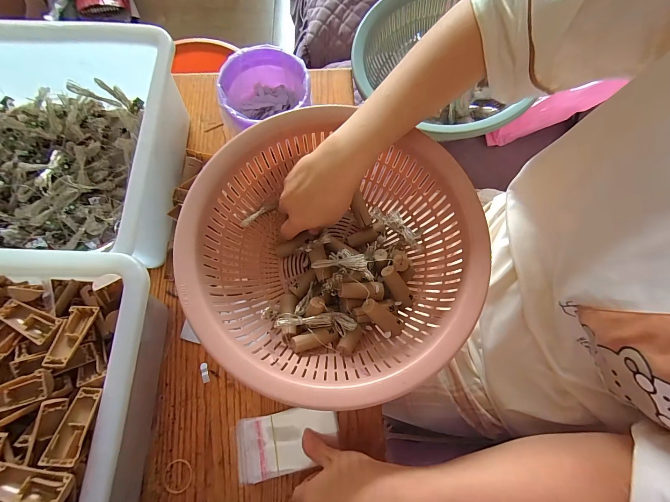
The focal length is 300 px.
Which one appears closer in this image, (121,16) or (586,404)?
(586,404)

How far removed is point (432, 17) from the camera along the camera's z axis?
1.706 ft

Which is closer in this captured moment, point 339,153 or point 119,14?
point 339,153

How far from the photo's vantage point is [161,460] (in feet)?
1.075

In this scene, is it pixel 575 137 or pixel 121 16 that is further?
pixel 121 16

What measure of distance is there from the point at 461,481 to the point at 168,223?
0.405m

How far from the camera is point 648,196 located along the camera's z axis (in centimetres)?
21.0

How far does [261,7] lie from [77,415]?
1540 millimetres

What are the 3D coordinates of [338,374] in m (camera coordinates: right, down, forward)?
(0.003, 0.118, 0.288)

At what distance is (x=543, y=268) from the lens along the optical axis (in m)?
0.316

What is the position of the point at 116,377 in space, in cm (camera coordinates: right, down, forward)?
(-18.0, 10.4, 24.9)

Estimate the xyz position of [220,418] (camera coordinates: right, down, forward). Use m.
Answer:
(-0.130, 0.189, 0.341)

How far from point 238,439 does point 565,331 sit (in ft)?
1.167

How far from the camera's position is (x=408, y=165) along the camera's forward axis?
1.109ft

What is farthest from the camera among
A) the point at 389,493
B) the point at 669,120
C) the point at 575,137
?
the point at 575,137

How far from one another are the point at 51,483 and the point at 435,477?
0.277 meters

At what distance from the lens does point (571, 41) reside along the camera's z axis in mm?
230

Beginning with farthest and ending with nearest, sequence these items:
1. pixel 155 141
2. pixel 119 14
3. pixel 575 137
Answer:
pixel 119 14
pixel 155 141
pixel 575 137

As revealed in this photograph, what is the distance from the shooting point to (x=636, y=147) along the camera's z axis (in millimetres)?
218

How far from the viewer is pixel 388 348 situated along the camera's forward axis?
31.1 centimetres

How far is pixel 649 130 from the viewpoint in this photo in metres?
0.209

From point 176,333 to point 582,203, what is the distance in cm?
44.4

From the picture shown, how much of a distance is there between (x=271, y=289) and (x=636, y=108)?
0.363 m
